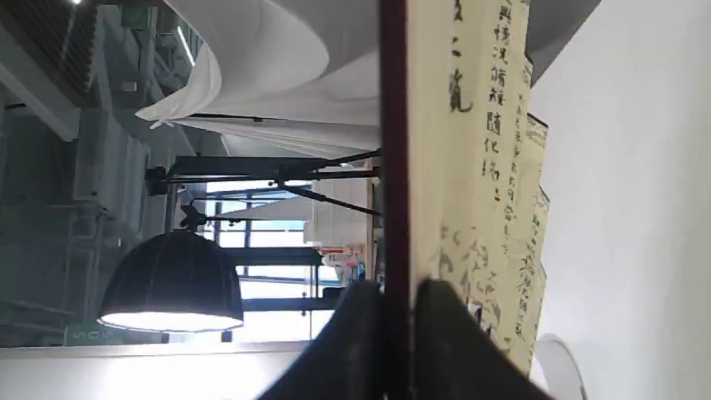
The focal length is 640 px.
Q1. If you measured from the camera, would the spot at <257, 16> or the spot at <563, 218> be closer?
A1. the spot at <563, 218>

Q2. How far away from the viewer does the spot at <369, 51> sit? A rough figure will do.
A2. 2.0 m from the camera.

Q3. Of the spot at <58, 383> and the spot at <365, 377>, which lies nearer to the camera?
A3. The spot at <365, 377> sits closer.

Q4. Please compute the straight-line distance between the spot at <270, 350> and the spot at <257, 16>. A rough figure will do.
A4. Roughly 2.5 m in a straight line.

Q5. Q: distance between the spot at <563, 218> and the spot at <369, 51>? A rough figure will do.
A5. ~1.5 m

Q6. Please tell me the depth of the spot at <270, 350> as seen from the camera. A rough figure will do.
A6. 3.9 m.

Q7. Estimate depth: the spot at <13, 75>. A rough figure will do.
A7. 4.2 m or so.

